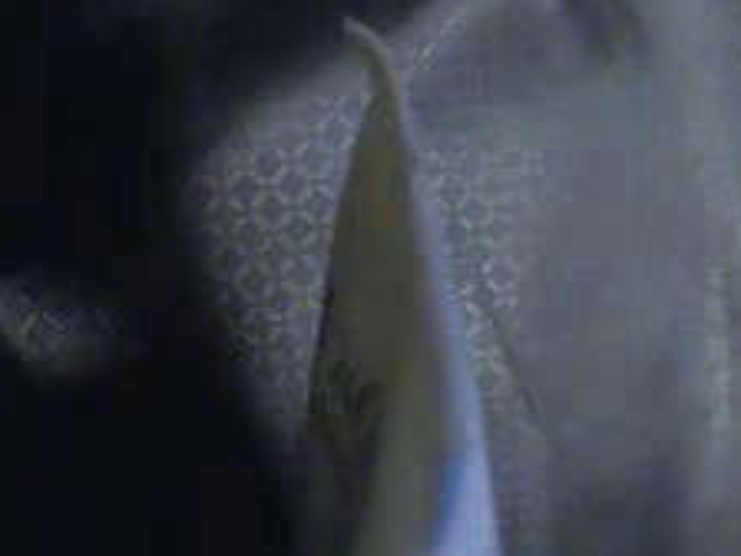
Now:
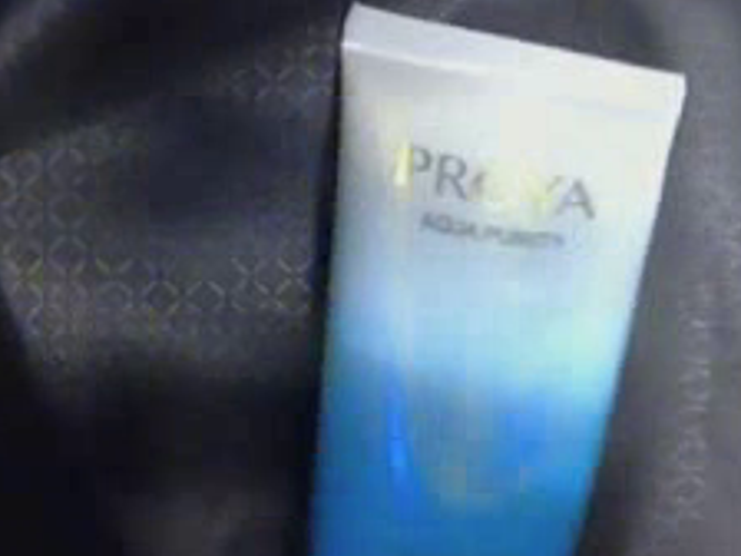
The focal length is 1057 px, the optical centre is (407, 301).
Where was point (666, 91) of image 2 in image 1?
moved
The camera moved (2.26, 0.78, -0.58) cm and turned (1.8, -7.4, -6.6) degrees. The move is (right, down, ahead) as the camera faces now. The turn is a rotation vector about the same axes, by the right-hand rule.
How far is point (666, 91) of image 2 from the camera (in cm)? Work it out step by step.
Same point in image 1: it moved, so can't triangulate
Estimated depth: about 14.8 cm
